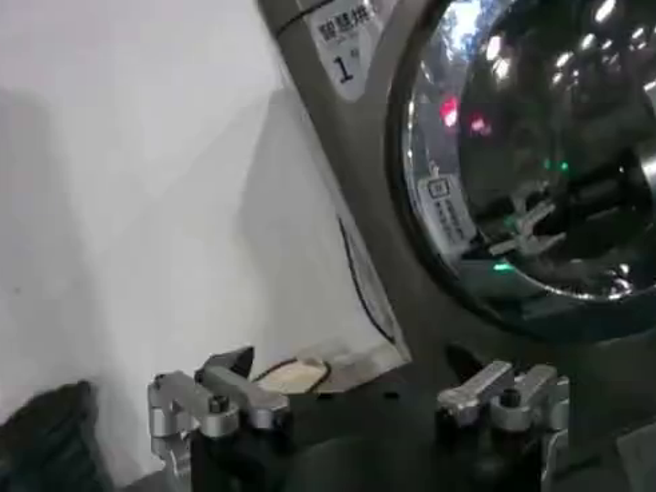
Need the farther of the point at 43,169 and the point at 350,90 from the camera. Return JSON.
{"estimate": "point at 43,169"}
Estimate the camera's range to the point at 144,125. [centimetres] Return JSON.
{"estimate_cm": 125}
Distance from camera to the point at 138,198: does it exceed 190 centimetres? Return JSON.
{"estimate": false}
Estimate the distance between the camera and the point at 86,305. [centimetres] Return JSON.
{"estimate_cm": 128}
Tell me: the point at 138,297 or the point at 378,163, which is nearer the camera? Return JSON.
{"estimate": "point at 378,163"}
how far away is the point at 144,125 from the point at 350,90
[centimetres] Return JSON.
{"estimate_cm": 85}
